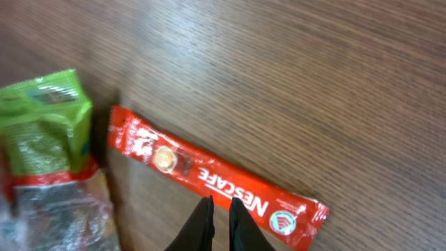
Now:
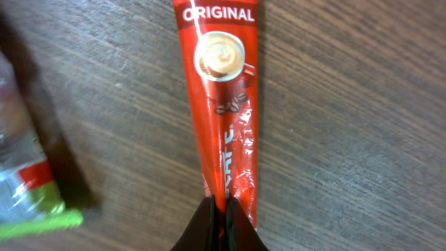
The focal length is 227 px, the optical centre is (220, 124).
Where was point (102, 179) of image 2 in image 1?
out of view
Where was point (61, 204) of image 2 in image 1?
out of view
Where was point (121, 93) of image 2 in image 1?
[159, 223]
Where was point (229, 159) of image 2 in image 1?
out of view
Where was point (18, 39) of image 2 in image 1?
[117, 187]
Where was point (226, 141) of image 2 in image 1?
out of view
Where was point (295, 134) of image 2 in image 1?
out of view
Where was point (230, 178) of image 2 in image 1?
out of view
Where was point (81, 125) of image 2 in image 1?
[138, 235]
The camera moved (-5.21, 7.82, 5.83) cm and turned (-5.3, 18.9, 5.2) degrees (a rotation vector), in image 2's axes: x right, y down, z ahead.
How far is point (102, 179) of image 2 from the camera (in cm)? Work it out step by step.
Same point in image 1: out of view, so can't triangulate
Estimated depth: about 9.9 cm
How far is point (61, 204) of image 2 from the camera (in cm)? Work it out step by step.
Same point in image 1: out of view, so can't triangulate
Estimated depth: about 8.5 cm
